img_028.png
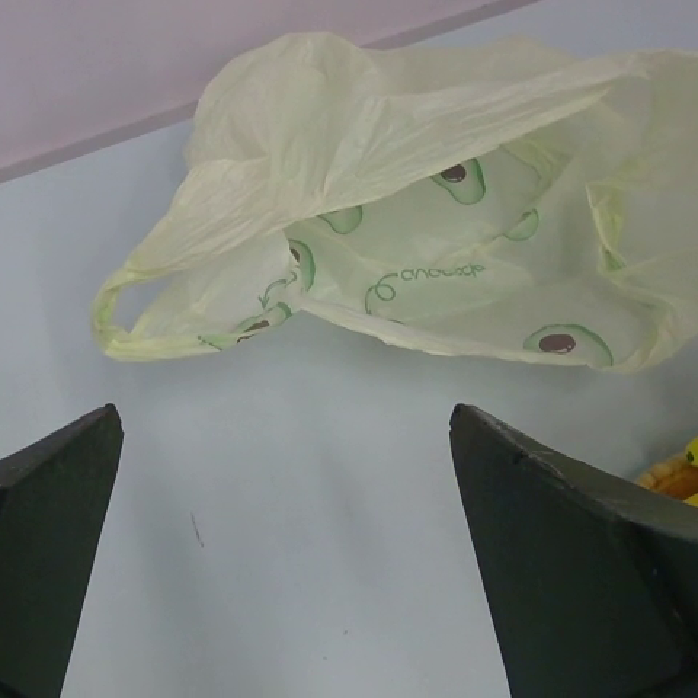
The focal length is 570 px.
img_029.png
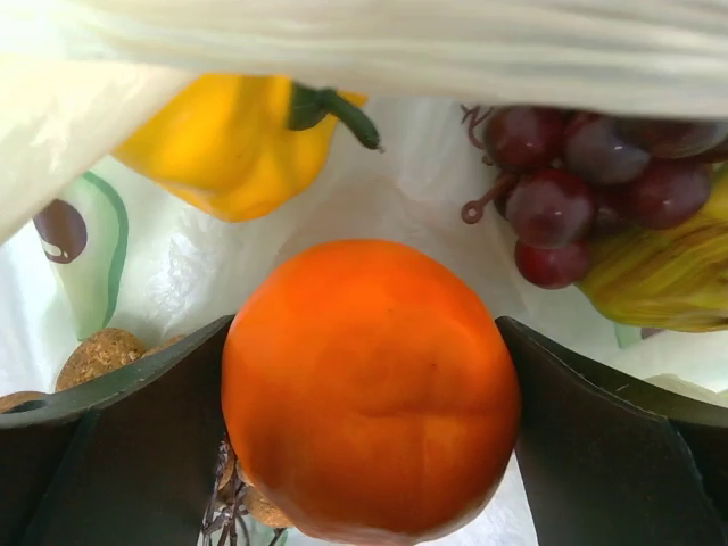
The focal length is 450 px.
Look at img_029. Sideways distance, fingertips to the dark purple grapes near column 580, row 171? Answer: Right 54 millimetres.
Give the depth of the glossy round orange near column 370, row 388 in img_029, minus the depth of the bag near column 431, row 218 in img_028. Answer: -391 millimetres.
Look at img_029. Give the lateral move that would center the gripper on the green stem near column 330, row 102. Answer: Left 7 millimetres.
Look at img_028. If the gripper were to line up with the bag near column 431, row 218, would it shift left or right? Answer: Right.
